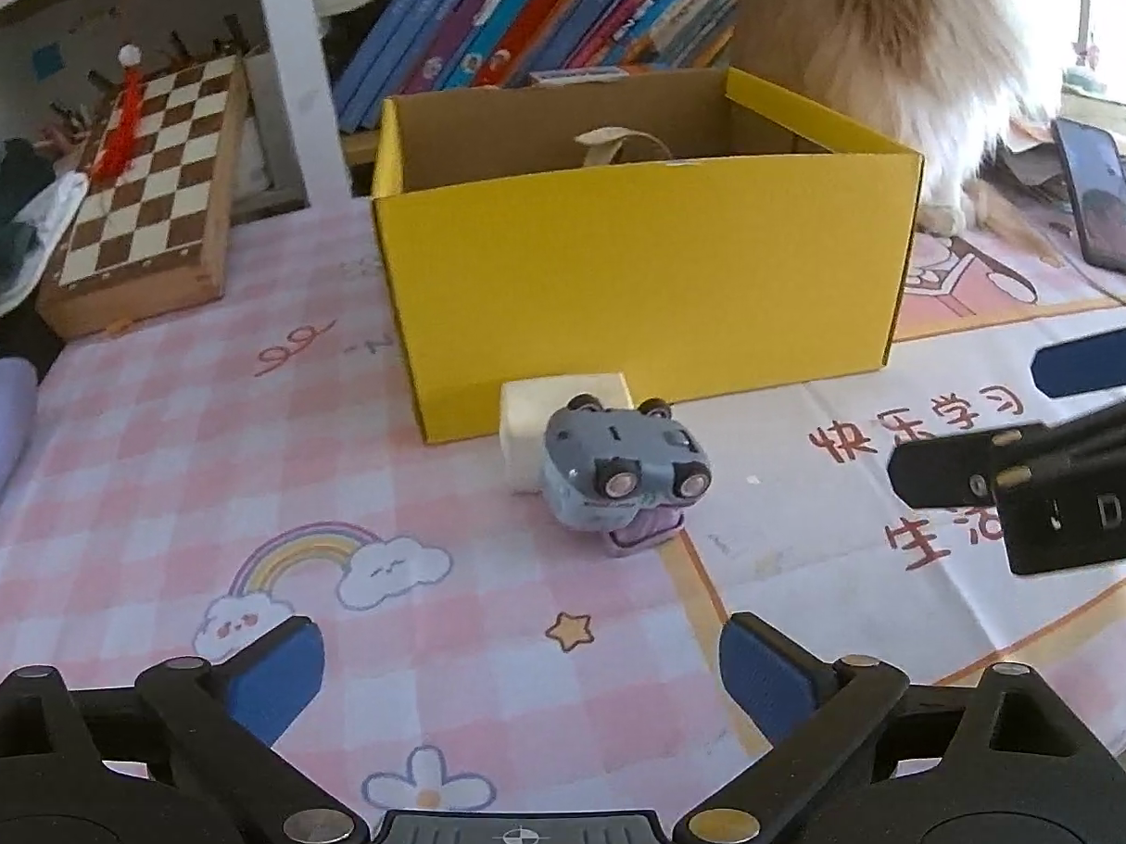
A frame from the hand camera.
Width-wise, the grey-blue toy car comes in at 59 millimeters.
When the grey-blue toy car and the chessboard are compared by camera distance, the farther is the chessboard.
